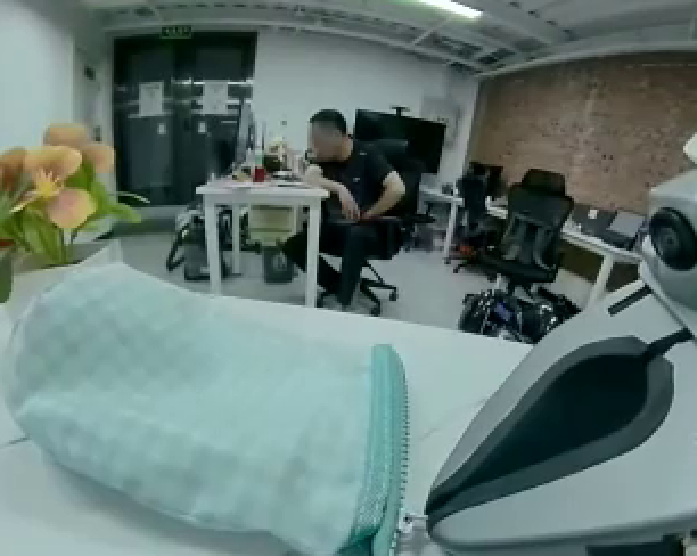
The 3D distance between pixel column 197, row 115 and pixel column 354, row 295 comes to 3.57 metres.
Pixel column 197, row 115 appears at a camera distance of 4.26 metres.
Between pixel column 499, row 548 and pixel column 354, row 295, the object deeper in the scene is pixel column 354, row 295.
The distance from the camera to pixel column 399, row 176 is 2.04 metres.
